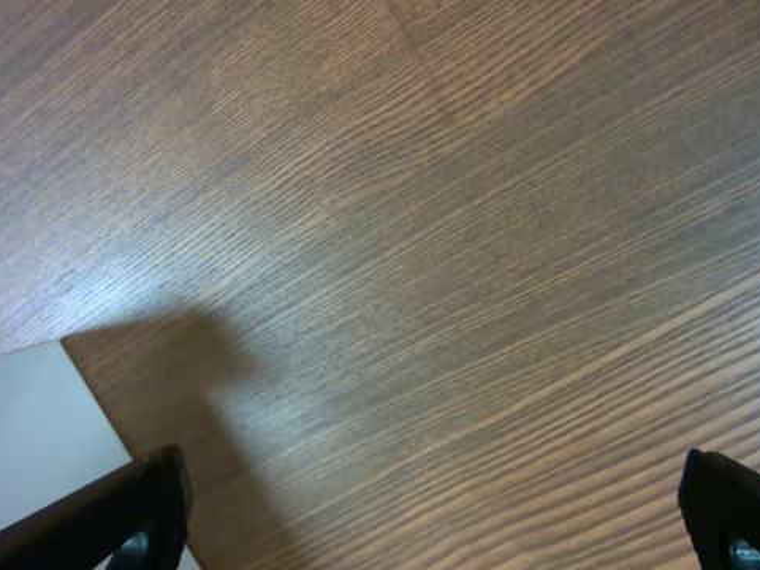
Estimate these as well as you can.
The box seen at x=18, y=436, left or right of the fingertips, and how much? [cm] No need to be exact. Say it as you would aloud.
Left twenty centimetres.
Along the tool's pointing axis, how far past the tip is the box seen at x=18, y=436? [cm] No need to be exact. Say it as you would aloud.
Eleven centimetres.
